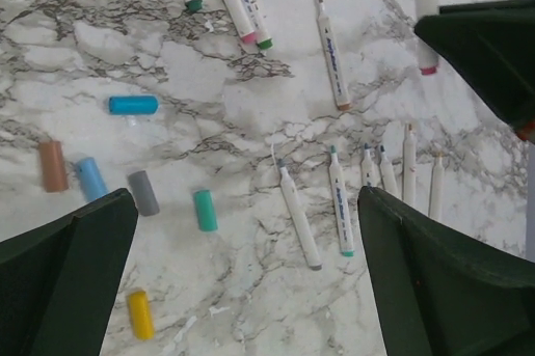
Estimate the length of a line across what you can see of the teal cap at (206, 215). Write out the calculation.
Real size ≈ 3.2 cm
Endpoints: (201, 190), (209, 230)
Size in the image = √((209 − 201)² + (230 − 190)²) = 41 px
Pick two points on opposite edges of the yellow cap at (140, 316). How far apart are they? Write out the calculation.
Real size ≈ 3.4 cm
Endpoints: (136, 292), (145, 340)
Size in the image = √((145 − 136)² + (340 − 292)²) = 49 px
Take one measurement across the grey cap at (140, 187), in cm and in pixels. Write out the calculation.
Real size ≈ 3.2 cm
Endpoints: (135, 172), (151, 215)
Size in the image = √((151 − 135)² + (215 − 172)²) = 46 px
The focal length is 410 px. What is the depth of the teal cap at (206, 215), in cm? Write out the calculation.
Depth = focal length × real size ÷ size in the image = 410 × 3.2 ÷ 41 = 32.0 cm
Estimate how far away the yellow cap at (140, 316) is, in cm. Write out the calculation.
Depth = focal length × real size ÷ size in the image = 410 × 3.4 ÷ 49 = 28.4 cm
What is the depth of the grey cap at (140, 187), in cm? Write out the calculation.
Depth = focal length × real size ÷ size in the image = 410 × 3.2 ÷ 46 = 28.5 cm
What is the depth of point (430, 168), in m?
0.512
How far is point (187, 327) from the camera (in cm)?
30.5
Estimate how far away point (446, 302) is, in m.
0.081
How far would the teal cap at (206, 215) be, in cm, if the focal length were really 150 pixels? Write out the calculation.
Depth = focal length × real size ÷ size in the image = 150 × 3.2 ÷ 41 = 11.7 cm
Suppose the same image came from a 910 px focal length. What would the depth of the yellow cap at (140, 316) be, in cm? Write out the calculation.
Depth = focal length × real size ÷ size in the image = 910 × 3.4 ÷ 49 = 63.1 cm
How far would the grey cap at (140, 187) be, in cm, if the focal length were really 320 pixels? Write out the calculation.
Depth = focal length × real size ÷ size in the image = 320 × 3.2 ÷ 46 = 22.3 cm
